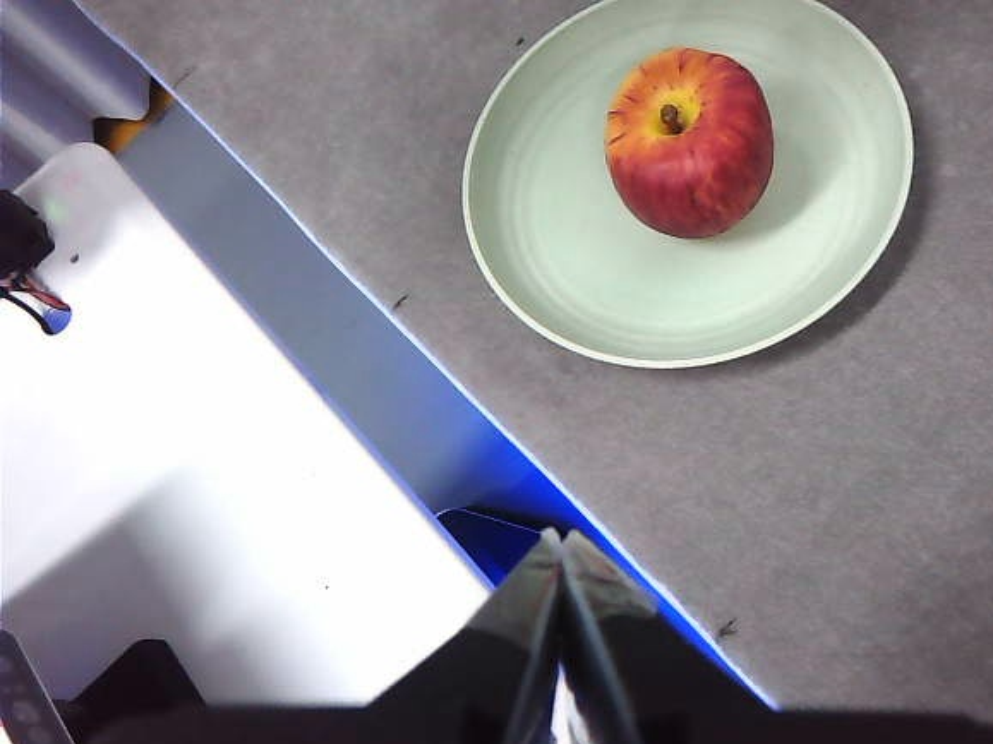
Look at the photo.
[request] Judging by the image, how wide do you think the apple is? I need it in m. Reply in plain English.
[reply] Close to 0.067 metres.
[request] How distant is the plate at x=566, y=258 from the apple at x=686, y=141? I need it in m. Reply in plain English.
[reply] 0.090 metres
[request] Who's farther from the camera here, the plate or the apple? Reply in plain English.
[reply] The plate sits farther back.
